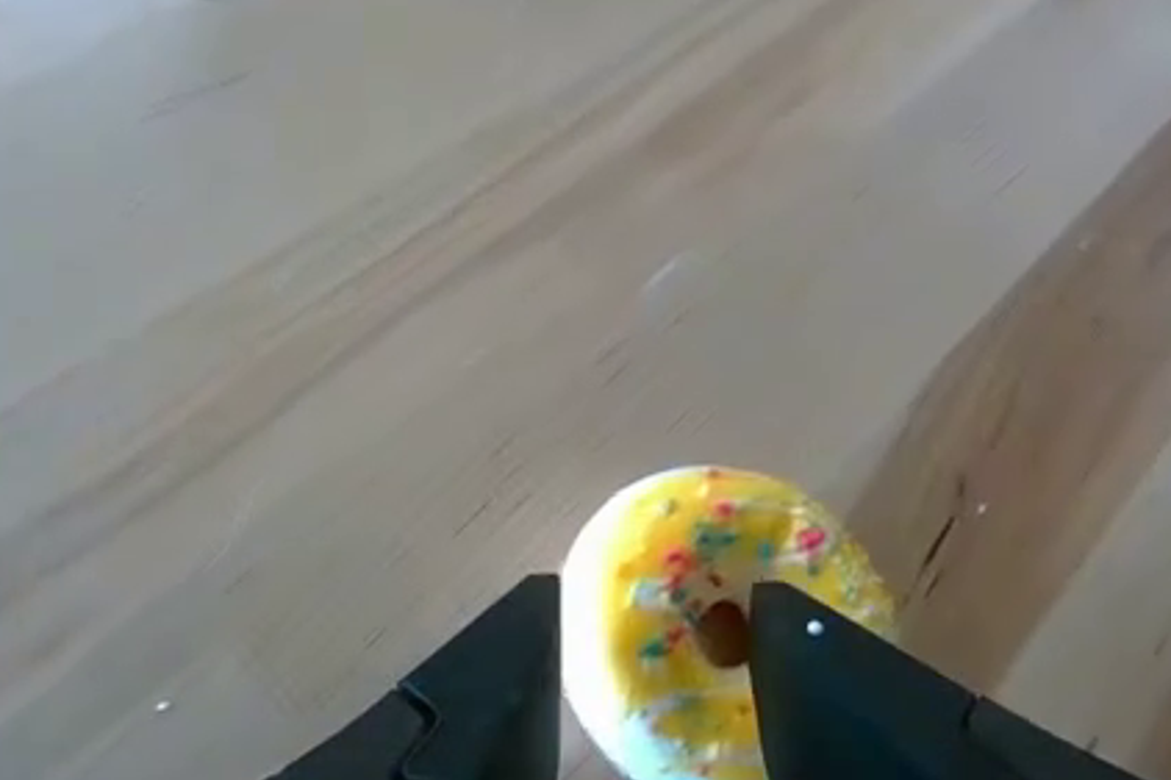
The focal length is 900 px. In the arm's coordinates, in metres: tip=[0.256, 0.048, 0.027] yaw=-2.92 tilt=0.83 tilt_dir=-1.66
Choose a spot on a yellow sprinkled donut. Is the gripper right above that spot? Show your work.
Yellow sprinkled donut: at (667, 689)
Spot straight below the gripper: (657, 638)
Offset right in the image: about 0.001 m
Offset up in the image: about -0.006 m
Image right, in the arm's axes = (cos(yaw), sin(yaw)) = (cos(-2.92), sin(-2.92)) = (-0.976, -0.220)
Image up, in the arm's axes = (-sin(yaw), cos(yaw)) = (0.220, -0.976)
Move = offset right * image right + offset up * image up = 0.001 * (-0.976, -0.220) + (-0.006) * (0.220, -0.976) = (-0.002, 0.006) m
New position = tip + move = (0.256, 0.048) + (-0.002, 0.006) = (0.254, 0.054) m
Length of the move = sqrt((-0.002)^2 + 0.006^2) = 0.006 m
Lined up (within 0.02 m)? 0.006 < 0.02, so yes
